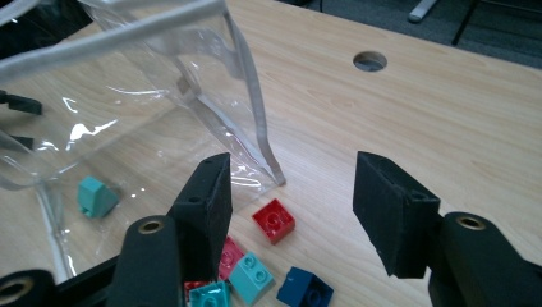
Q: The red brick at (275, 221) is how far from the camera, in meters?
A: It's about 0.280 metres away.
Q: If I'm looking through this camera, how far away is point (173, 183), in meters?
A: Looks like 0.334 metres.
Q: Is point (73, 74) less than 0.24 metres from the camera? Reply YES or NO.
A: NO.
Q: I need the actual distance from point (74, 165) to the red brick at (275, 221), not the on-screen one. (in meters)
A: About 0.284 metres apart.
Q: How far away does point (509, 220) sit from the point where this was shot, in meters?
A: Estimated at 0.267 metres.
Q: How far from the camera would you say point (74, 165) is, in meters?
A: About 0.367 metres from the camera.
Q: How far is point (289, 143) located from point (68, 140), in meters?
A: Estimated: 0.317 metres.
